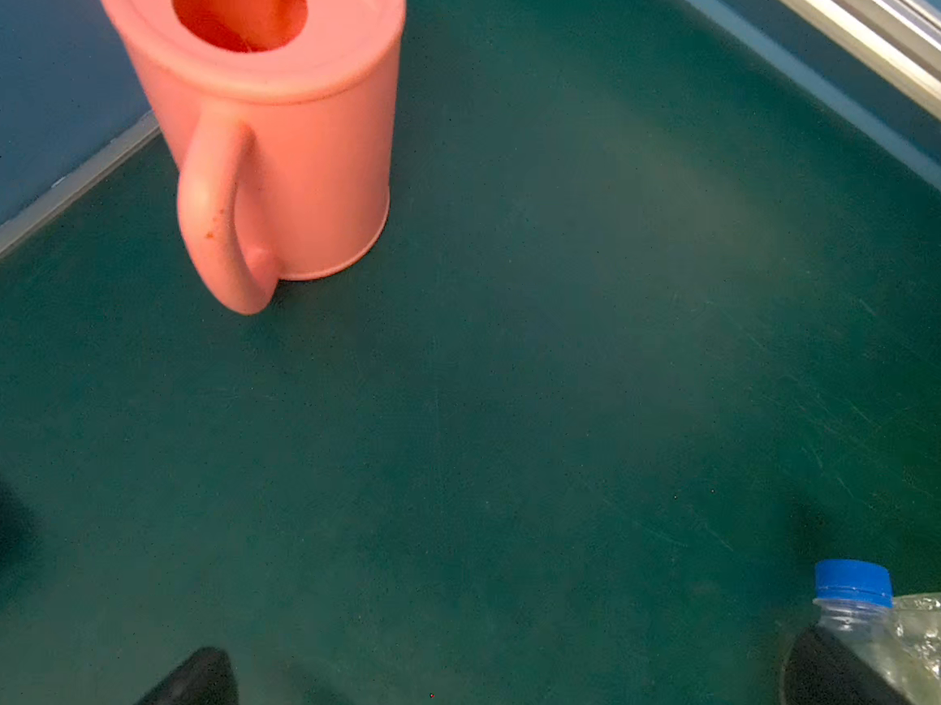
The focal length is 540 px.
Question: If an object sitting exactly at the photo's centre swapped places with the blue-capped bottle @ x=854, y=586, which way would the blue-capped bottle @ x=854, y=586 move, right or left?
Answer: Left

Question: Want the blue-capped bottle @ x=854, y=586 closer to the image centre? Push it from which side, right or left?
Answer: Right

